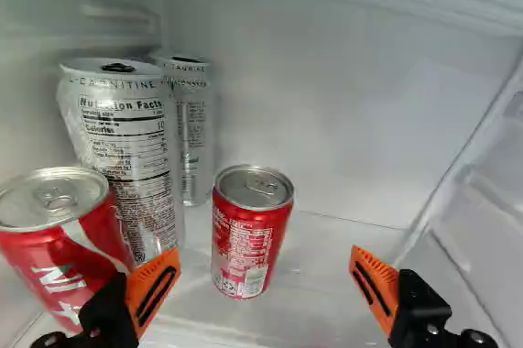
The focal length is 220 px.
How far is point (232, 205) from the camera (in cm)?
13.4
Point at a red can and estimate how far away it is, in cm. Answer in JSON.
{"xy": [52, 222], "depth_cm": 10.4}
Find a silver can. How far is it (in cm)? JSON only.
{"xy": [115, 103], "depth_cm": 11.9}
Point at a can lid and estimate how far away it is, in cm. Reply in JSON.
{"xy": [254, 188], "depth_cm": 14.7}
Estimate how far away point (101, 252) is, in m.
0.125
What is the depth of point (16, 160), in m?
0.123
